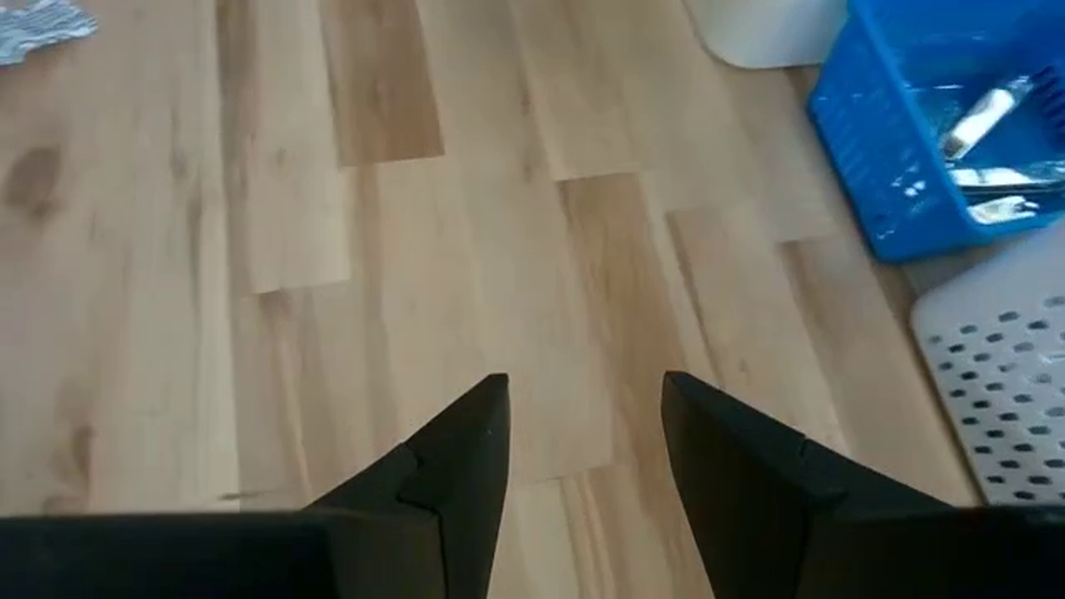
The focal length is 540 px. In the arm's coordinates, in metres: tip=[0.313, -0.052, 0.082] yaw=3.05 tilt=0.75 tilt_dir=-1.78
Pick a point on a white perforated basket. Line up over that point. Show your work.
White perforated basket: at (989, 318)
Where the gripper would land: (545, 445)
Gap right in the image: about 0.157 m
Gap up in the image: about 0.043 m
Image right, in the arm's axes = (cos(yaw), sin(yaw)) = (cos(3.05), sin(3.05)) = (-0.996, 0.091)
Image up, in the arm's axes = (-sin(yaw), cos(yaw)) = (-0.091, -0.996)
Move = gap right * image right + gap up * image up = 0.157 * (-0.996, 0.091) + 0.043 * (-0.091, -0.996) = (-0.160, -0.029) m
New position = tip + move = (0.313, -0.052) + (-0.160, -0.029) = (0.153, -0.081) m
Distance to move = sqrt((-0.160)^2 + (-0.029)^2) = 0.163 m
Lined up to begin with (within 0.02 m)? 0.163 >= 0.02, so no
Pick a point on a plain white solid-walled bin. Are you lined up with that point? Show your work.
Plain white solid-walled bin: at (762, 34)
Where the gripper would land: (545, 445)
Gap right in the image: about 0.097 m
Gap up in the image: about 0.182 m
Image right, in the arm's axes = (cos(yaw), sin(yaw)) = (cos(3.05), sin(3.05)) = (-0.996, 0.091)
Image up, in the arm's axes = (-sin(yaw), cos(yaw)) = (-0.091, -0.996)
Move = gap right * image right + gap up * image up = 0.097 * (-0.996, 0.091) + 0.182 * (-0.091, -0.996) = (-0.113, -0.172) m
New position = tip + move = (0.313, -0.052) + (-0.113, -0.172) = (0.200, -0.224) m
Distance to move = sqrt((-0.113)^2 + (-0.172)^2) = 0.206 m
Lined up (within 0.02 m)? 0.206 >= 0.02, so no
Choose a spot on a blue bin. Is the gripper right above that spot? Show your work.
Blue bin: at (926, 52)
Where the gripper would land: (545, 445)
Gap right in the image: about 0.179 m
Gap up in the image: about 0.182 m
Image right, in the arm's axes = (cos(yaw), sin(yaw)) = (cos(3.05), sin(3.05)) = (-0.996, 0.091)
Image up, in the arm's axes = (-sin(yaw), cos(yaw)) = (-0.091, -0.996)
Move = gap right * image right + gap up * image up = 0.179 * (-0.996, 0.091) + 0.182 * (-0.091, -0.996) = (-0.195, -0.165) m
New position = tip + move = (0.313, -0.052) + (-0.195, -0.165) = (0.118, -0.217) m
Distance to move = sqrt((-0.195)^2 + (-0.165)^2) = 0.255 m
Lined up (within 0.02 m)? 0.255 >= 0.02, so no
